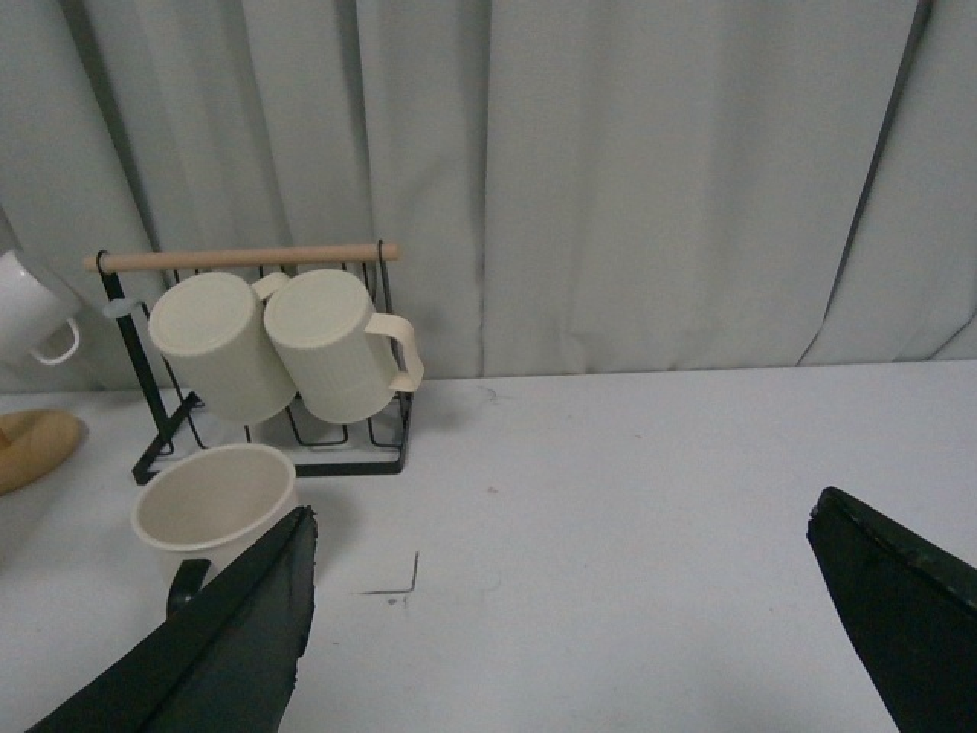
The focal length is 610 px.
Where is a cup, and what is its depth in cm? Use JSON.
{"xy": [330, 336], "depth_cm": 40.7}
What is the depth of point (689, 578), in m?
0.408
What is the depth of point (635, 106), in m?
0.465
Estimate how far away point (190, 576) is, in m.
0.323
